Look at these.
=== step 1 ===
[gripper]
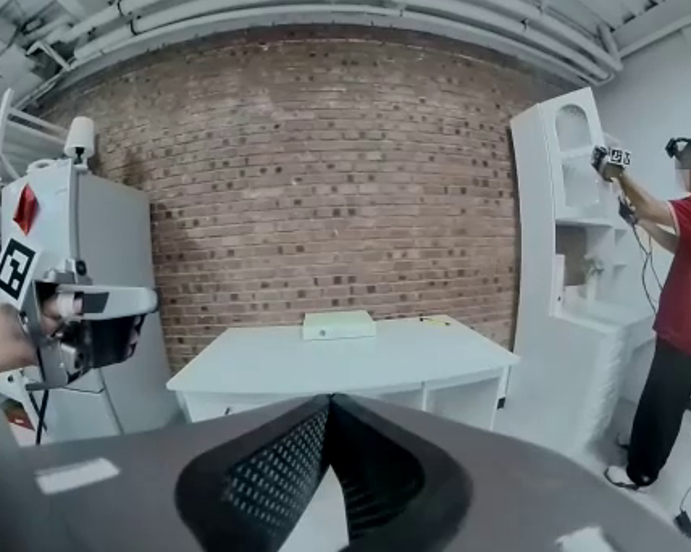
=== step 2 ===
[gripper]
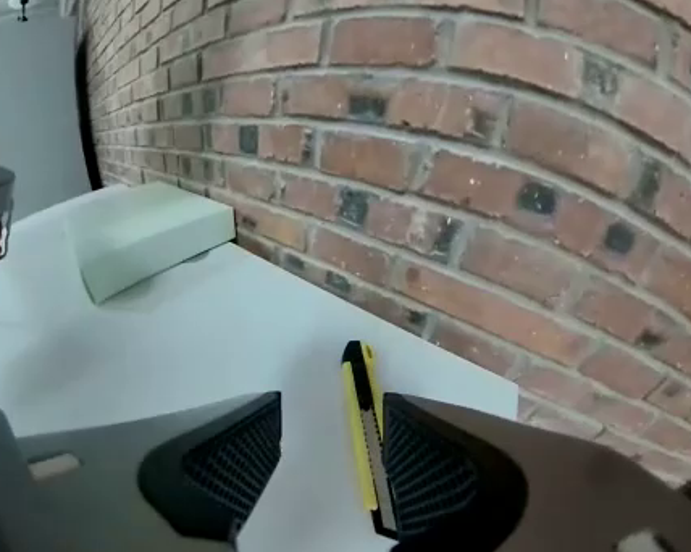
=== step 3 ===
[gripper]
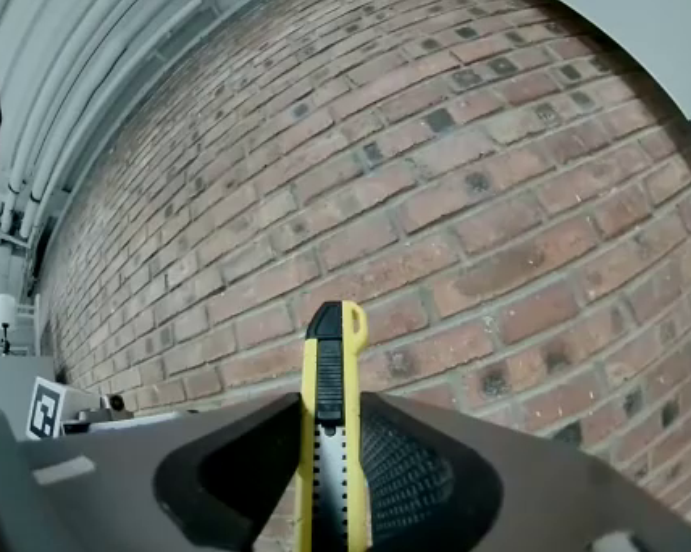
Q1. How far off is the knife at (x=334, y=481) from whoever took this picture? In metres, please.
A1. 0.1 meters

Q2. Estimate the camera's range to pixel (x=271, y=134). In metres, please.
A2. 0.4 meters

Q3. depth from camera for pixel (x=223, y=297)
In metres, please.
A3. 0.4 meters

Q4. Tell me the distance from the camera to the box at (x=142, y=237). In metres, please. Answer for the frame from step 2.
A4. 0.3 meters

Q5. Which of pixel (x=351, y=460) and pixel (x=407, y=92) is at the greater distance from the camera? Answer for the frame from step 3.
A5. pixel (x=407, y=92)

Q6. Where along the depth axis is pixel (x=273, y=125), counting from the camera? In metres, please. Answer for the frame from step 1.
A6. 1.1 meters

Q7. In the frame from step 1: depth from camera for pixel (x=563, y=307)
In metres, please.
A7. 1.1 meters

